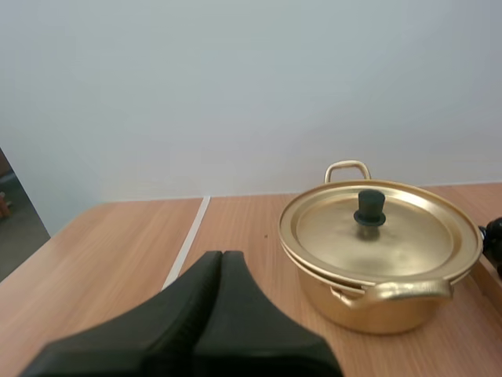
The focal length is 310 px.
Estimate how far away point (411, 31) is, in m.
0.380
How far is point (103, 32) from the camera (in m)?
0.408
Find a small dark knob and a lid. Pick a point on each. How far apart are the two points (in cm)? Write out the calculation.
Small dark knob: pixel (370, 215), depth ≈ 26.8 cm
Lid: pixel (365, 232), depth ≈ 26.2 cm
Offset across the image ≈ 1.5 cm
Depth offset = 26.8 - 26.2 = 0.6 cm
Straight-line distance = sqrt(offset across the image^2 + depth offset^2) = sqrt(1.5^2 + 0.6^2) = 1.6 cm
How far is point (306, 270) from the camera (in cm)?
24.2
